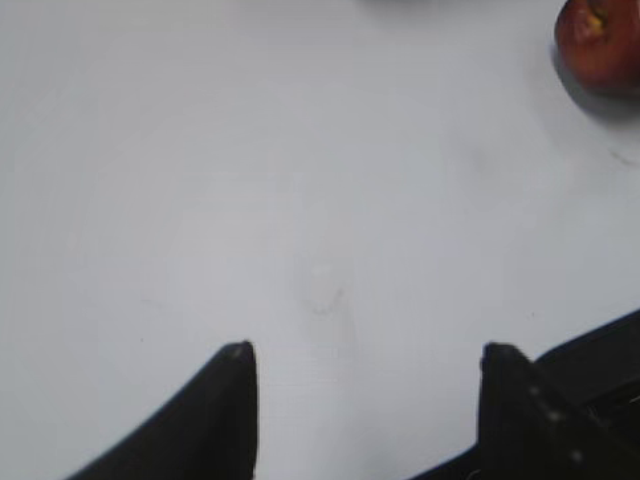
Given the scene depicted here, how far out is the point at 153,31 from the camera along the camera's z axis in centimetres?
38.0

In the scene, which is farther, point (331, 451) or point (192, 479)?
point (331, 451)

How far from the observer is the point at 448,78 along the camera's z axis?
0.358 meters

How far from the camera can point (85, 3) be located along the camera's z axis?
389 millimetres

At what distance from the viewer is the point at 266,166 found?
0.349 metres

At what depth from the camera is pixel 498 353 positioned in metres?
0.111

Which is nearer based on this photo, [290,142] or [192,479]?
[192,479]

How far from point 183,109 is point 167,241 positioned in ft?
0.253

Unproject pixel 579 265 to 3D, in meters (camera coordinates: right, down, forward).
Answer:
(0.129, 0.013, 0.320)

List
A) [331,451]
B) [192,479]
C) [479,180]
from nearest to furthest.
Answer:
[192,479], [331,451], [479,180]

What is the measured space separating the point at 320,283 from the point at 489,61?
0.158 metres

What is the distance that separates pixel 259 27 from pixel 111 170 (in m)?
0.117

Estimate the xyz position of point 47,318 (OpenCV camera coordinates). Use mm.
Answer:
(-133, 38, 330)

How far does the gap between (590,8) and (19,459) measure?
343mm

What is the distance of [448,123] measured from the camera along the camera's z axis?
1.146 ft

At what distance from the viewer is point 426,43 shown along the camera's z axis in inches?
14.41

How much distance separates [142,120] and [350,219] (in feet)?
0.422

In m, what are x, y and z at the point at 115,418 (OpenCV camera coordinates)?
(-0.094, 0.082, 0.312)

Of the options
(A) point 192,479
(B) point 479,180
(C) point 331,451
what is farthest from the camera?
(B) point 479,180

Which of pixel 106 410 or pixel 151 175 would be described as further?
pixel 151 175

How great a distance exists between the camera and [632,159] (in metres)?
0.337

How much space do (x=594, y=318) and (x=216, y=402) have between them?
0.263 m

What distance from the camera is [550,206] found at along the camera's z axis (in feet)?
1.087
